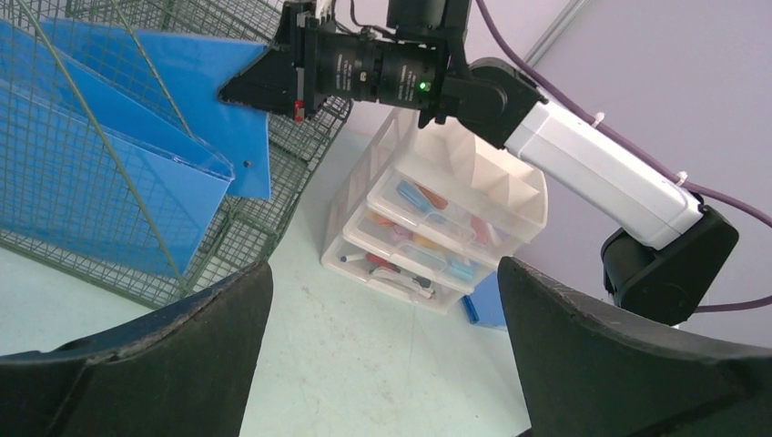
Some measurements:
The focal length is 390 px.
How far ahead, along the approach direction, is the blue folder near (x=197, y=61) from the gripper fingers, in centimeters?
The blue folder near (x=197, y=61) is 27 cm ahead.
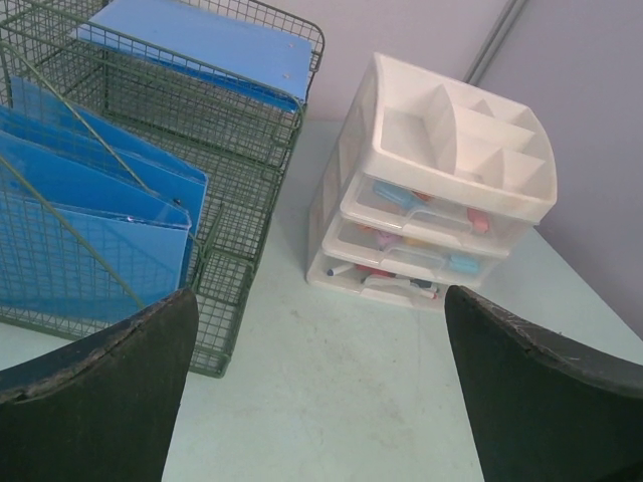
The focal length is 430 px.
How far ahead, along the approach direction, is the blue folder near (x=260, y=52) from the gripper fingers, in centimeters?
The blue folder near (x=260, y=52) is 39 cm ahead.
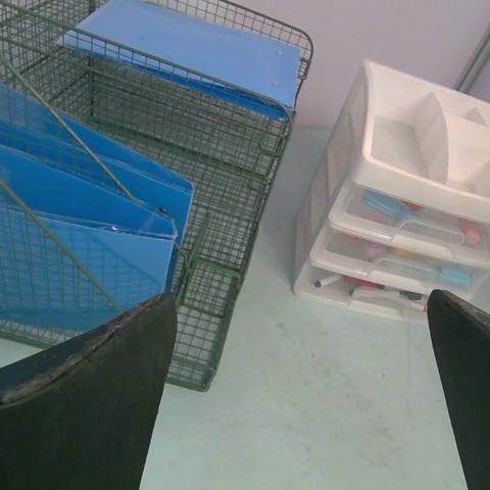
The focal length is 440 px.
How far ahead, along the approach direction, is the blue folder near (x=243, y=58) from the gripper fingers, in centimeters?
The blue folder near (x=243, y=58) is 38 cm ahead.
